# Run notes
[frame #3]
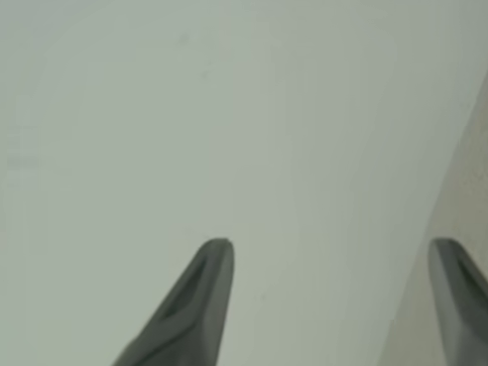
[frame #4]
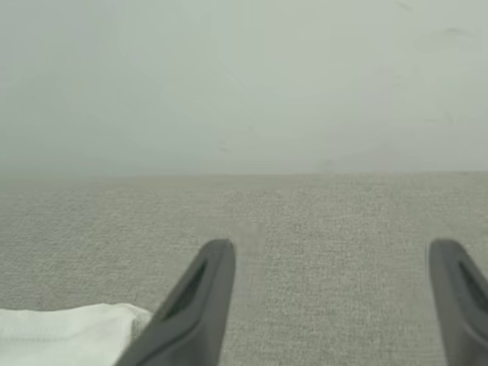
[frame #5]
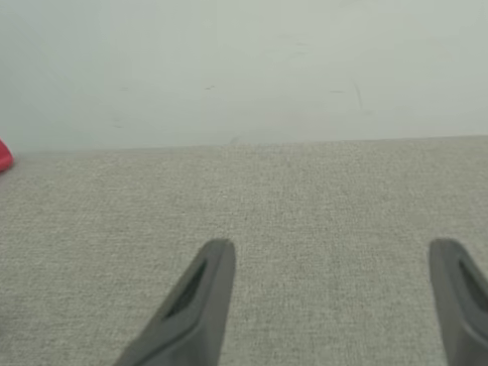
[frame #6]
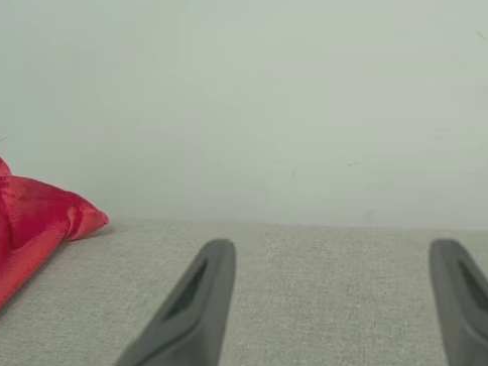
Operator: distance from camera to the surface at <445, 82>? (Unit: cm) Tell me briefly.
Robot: The camera is 50.8 cm from the surface at <445, 82>.
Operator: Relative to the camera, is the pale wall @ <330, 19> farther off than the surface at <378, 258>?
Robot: yes
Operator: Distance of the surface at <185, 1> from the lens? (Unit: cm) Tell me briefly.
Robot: The surface at <185, 1> sits about 55.2 cm away.
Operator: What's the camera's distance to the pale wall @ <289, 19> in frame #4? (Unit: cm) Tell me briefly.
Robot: Estimated at 54.5 cm.
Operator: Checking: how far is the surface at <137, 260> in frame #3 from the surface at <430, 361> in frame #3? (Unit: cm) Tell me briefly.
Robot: About 54.9 cm.
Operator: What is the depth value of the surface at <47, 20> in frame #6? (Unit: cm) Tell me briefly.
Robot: Somewhere near 60.3 cm.
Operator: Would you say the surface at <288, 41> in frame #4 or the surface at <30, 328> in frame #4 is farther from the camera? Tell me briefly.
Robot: Farther: the surface at <288, 41> in frame #4
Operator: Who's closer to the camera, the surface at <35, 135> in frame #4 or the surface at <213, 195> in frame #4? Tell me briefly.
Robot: the surface at <213, 195> in frame #4
